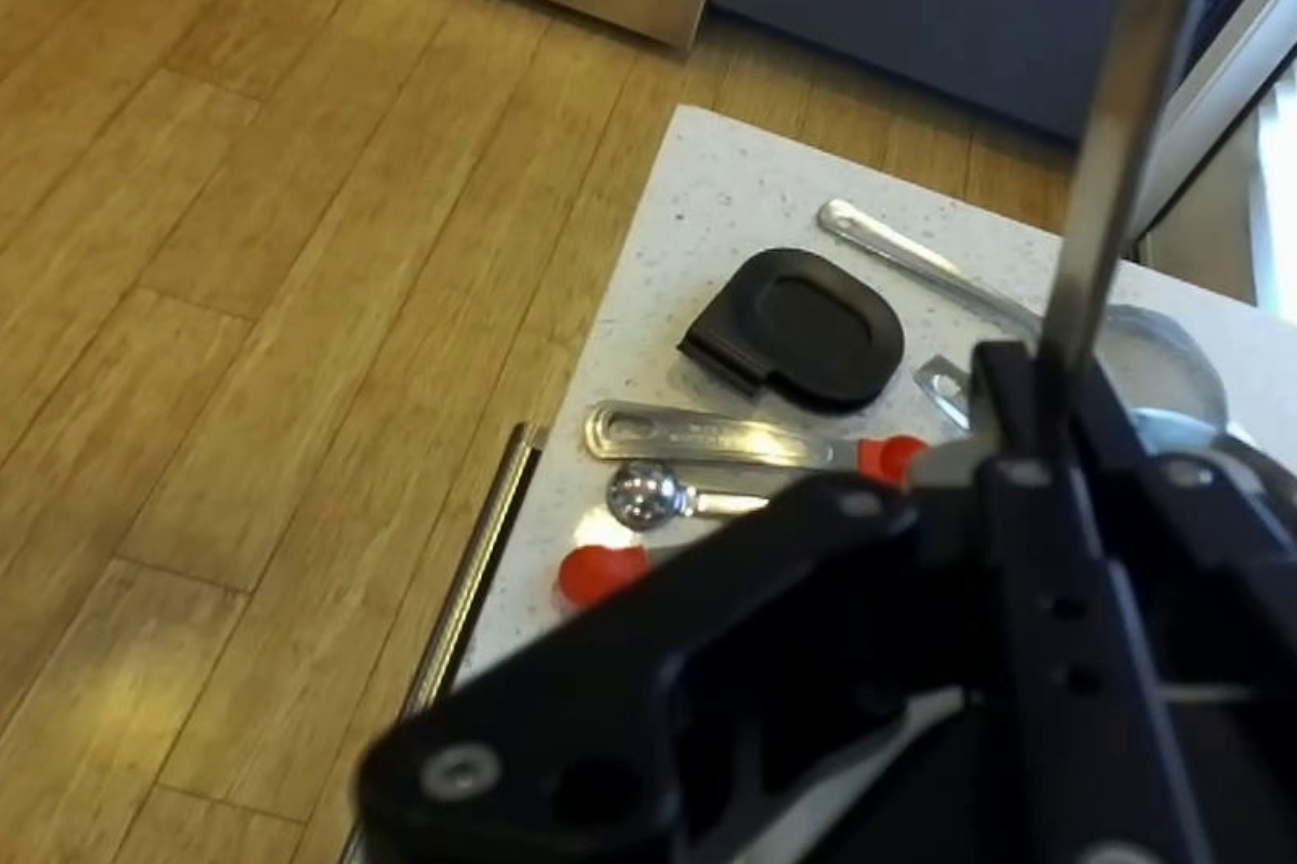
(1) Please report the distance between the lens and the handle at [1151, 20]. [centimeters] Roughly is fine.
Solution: I'd say 12 cm.
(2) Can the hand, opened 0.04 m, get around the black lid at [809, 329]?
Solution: nope
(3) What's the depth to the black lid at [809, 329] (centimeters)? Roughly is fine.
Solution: It's roughly 40 cm from the lens.
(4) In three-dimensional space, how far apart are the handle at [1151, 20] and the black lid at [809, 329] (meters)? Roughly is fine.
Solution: Around 0.29 m, point to point.
